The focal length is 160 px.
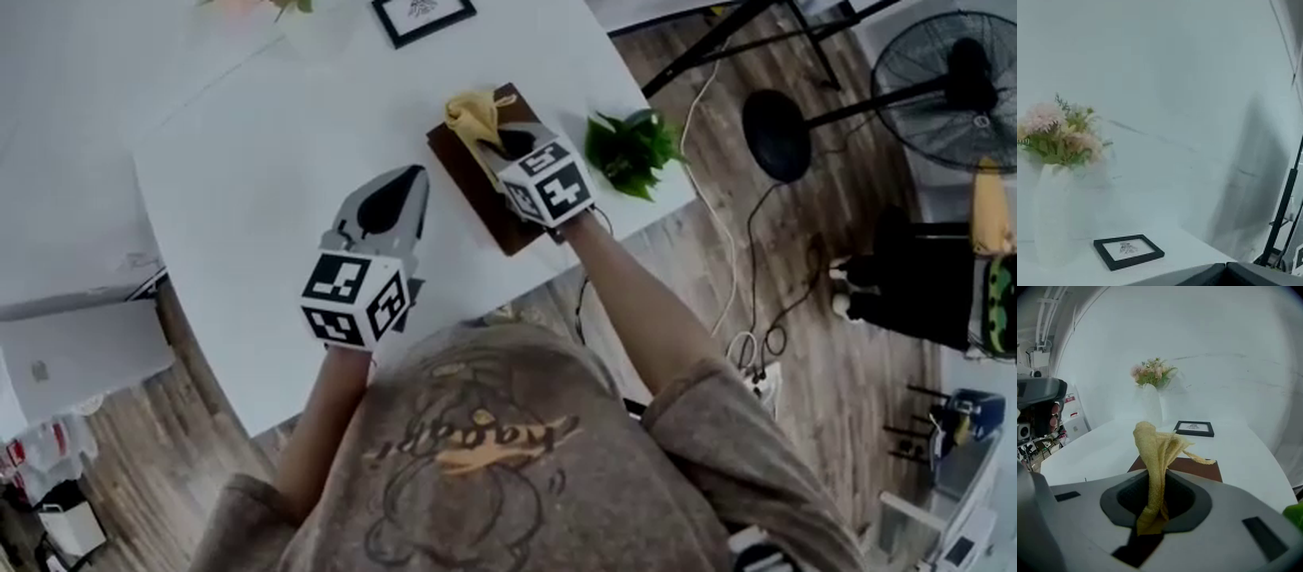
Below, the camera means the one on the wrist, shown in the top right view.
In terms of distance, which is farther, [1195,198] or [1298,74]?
[1298,74]

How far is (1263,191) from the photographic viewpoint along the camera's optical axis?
116.9 cm

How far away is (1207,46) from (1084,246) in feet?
2.408

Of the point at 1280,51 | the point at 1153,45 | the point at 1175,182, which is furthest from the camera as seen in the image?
the point at 1280,51

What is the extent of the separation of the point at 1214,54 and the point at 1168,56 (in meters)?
0.223

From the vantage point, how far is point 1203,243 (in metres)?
0.511

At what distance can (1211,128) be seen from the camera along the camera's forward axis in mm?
663

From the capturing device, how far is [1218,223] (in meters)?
0.798

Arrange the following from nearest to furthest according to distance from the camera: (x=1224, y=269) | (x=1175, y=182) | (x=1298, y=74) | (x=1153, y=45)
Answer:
(x=1224, y=269), (x=1153, y=45), (x=1175, y=182), (x=1298, y=74)

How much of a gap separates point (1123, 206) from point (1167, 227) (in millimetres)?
213

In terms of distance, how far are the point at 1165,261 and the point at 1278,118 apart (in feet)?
4.262

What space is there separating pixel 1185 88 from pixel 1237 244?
3.846ft

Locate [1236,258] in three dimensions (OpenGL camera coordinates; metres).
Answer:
(0.572, -0.959, -1.056)

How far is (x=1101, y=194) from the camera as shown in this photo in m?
0.446

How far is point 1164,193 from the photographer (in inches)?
22.26

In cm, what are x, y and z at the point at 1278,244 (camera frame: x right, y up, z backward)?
(173.3, -158.2, -177.5)

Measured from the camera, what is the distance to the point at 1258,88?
33.54 inches

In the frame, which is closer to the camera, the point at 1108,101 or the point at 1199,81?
the point at 1108,101

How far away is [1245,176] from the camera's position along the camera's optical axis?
0.903 m

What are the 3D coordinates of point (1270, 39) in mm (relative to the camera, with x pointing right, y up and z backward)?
(634, 724, -858)

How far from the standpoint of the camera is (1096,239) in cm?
42.4
